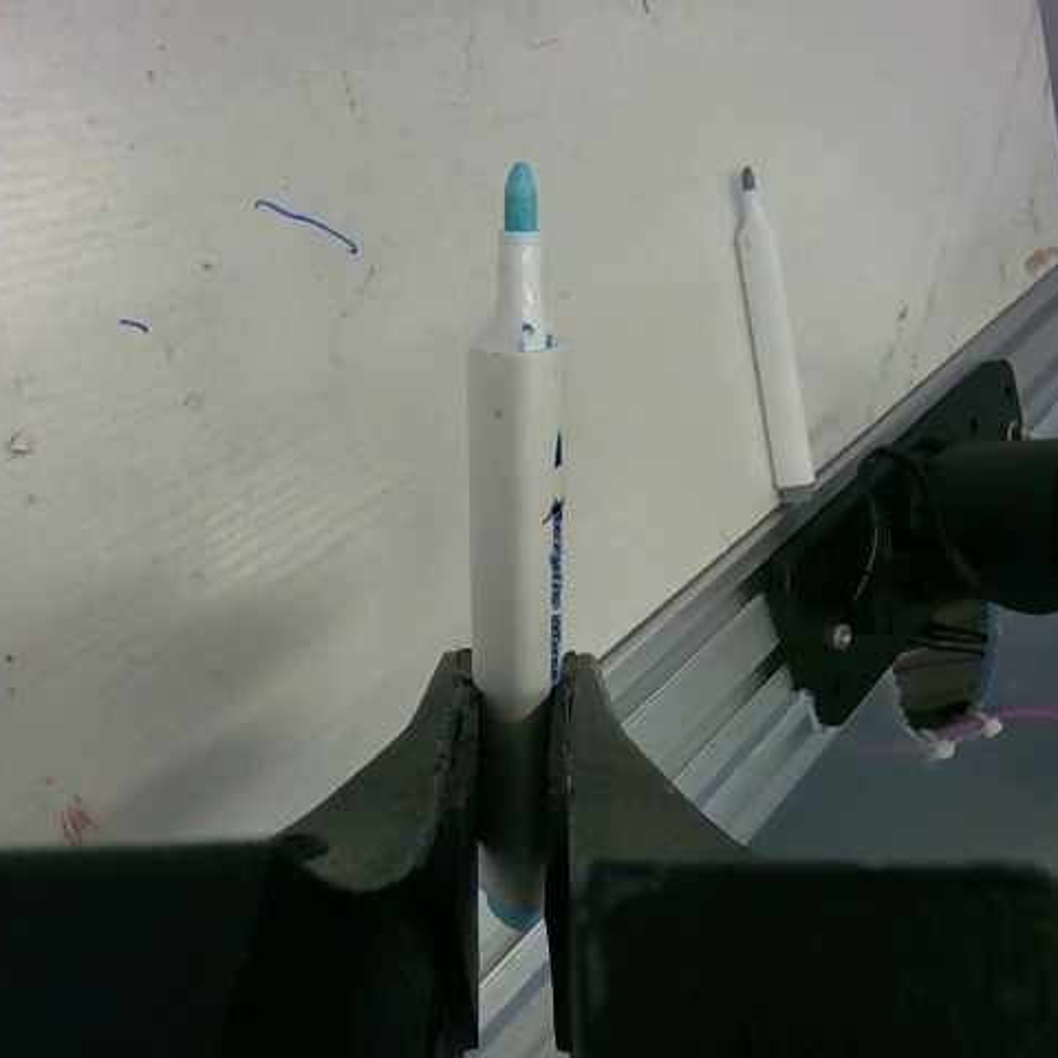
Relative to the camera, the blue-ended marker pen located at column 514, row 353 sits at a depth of 0.101 m.
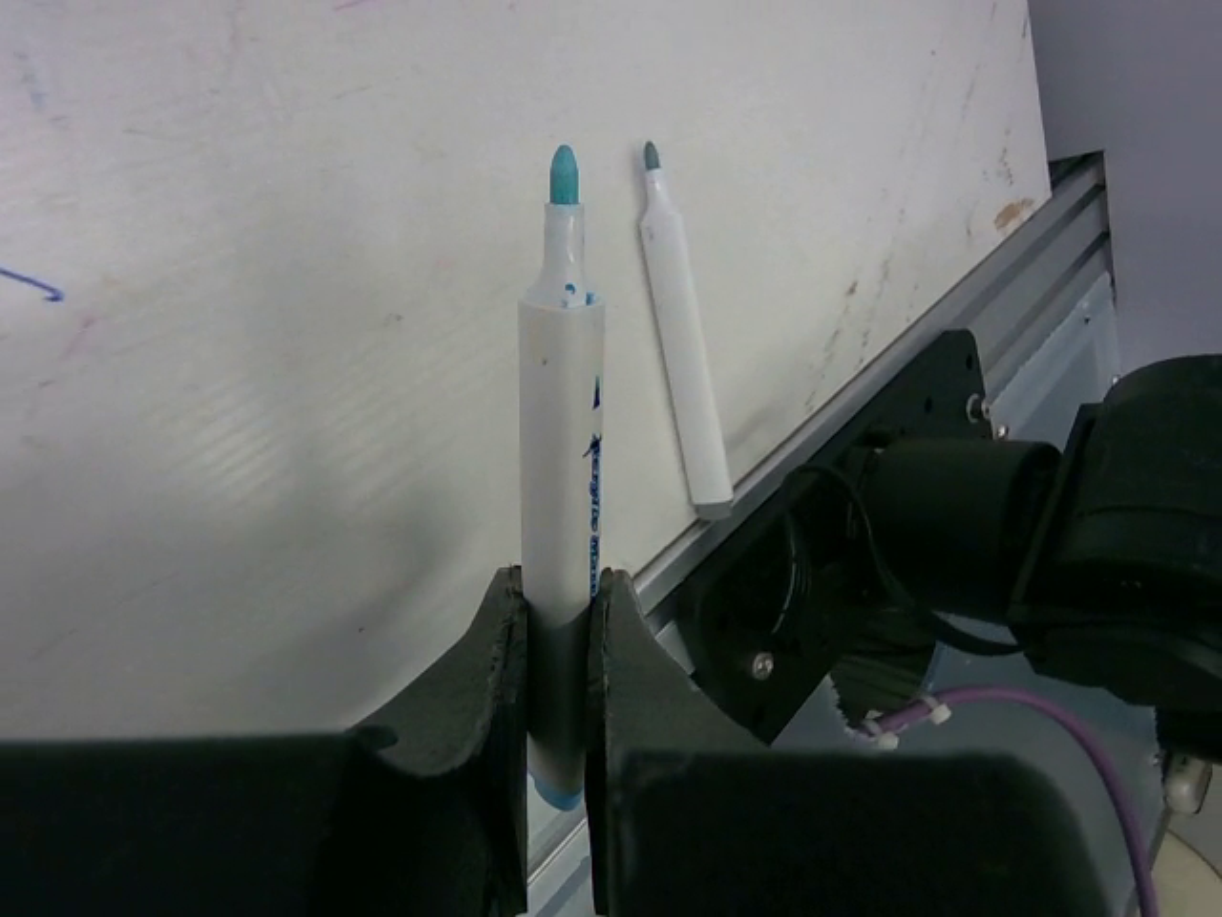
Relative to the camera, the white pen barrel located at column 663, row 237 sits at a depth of 0.212 m.
